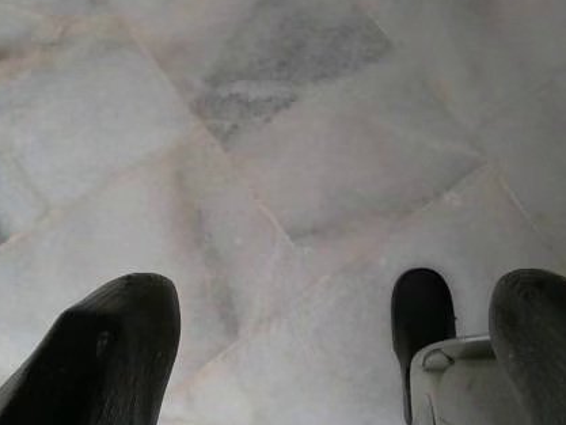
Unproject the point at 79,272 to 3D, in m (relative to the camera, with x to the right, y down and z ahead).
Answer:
(-0.265, 0.078, 0.713)

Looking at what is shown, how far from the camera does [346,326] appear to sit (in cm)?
64.9

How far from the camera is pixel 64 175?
73.7 cm

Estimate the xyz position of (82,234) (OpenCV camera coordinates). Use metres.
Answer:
(-0.262, 0.029, 0.720)

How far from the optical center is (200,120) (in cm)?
71.7

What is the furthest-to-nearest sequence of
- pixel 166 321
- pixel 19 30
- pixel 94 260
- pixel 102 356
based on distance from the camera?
pixel 19 30
pixel 94 260
pixel 166 321
pixel 102 356

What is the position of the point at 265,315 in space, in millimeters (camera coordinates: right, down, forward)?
(-22, 126, 665)

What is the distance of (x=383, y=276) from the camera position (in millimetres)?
652

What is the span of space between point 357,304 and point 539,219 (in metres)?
0.24

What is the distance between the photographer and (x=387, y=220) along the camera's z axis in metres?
0.66

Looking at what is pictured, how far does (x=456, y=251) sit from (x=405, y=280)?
70mm

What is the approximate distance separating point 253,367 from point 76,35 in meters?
0.51

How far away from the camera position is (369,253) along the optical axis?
2.161ft

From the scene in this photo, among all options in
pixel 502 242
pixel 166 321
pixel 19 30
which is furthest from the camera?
pixel 19 30

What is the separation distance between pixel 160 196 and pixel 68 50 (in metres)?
0.25

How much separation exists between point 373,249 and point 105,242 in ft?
1.13

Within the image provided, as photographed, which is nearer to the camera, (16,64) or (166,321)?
(166,321)

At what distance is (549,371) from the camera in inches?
3.10

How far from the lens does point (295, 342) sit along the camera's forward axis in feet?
2.15

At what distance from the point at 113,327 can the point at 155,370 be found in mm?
18

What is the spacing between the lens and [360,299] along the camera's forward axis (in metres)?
0.65

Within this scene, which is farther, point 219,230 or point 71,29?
point 71,29

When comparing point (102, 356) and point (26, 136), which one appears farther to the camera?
point (26, 136)
